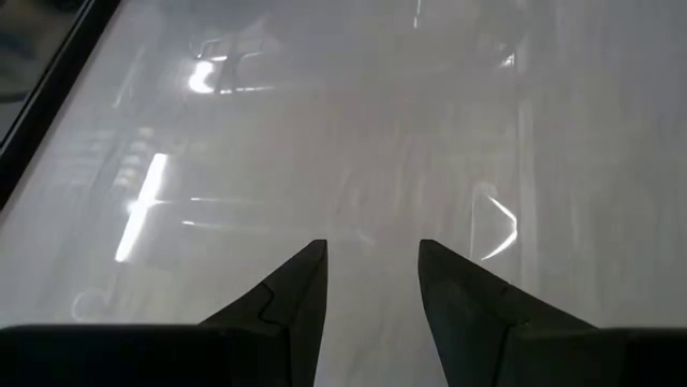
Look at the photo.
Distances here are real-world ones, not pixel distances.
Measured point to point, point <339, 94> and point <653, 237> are 174 millimetres apart.
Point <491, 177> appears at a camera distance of 168 millimetres.
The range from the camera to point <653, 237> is 137 millimetres.
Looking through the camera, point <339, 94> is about 223 millimetres away.
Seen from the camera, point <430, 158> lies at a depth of 183 millimetres.
